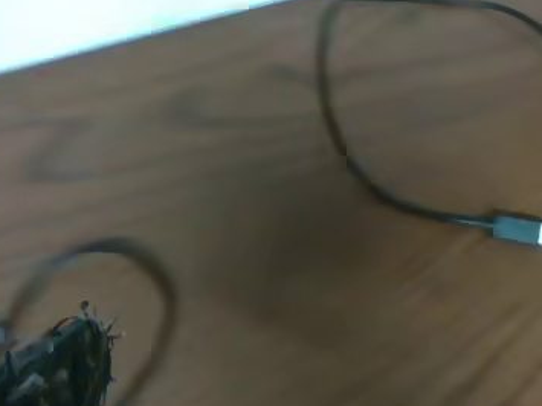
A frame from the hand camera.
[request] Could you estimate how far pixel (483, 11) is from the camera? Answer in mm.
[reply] around 375 millimetres
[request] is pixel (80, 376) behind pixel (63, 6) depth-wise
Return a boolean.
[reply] false
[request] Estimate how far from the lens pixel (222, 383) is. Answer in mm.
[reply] around 259 millimetres
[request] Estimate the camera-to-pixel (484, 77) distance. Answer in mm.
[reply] around 342 millimetres
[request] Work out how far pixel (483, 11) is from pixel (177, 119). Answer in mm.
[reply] around 254 millimetres
